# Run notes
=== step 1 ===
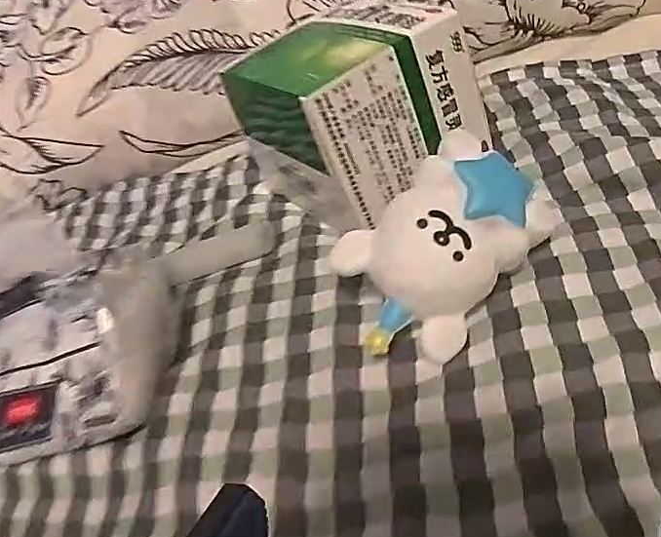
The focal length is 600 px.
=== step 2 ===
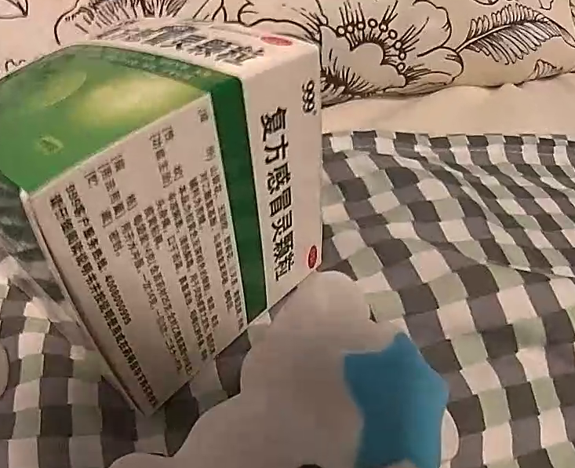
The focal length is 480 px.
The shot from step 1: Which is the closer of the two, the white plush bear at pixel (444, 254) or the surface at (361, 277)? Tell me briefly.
It looks like the white plush bear at pixel (444, 254) is nearer.

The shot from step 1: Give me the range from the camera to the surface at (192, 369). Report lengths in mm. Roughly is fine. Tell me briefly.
Roughly 227 mm.

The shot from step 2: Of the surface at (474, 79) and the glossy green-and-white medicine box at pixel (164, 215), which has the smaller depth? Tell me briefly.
the glossy green-and-white medicine box at pixel (164, 215)

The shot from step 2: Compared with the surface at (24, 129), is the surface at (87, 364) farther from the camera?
yes

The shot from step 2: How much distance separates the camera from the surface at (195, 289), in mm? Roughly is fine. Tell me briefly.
About 110 mm from the camera.

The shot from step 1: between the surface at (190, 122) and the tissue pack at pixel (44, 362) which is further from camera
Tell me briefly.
It's the surface at (190, 122).

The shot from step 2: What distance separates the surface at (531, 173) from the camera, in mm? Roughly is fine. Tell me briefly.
Depth: 197 mm.

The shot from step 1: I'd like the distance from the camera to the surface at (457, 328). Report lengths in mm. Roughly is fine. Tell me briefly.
190 mm from the camera.

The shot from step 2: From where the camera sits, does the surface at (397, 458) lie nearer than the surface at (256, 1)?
yes

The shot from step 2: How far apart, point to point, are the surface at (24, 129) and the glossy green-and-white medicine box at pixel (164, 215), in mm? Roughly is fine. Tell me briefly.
The distance is about 36 mm.

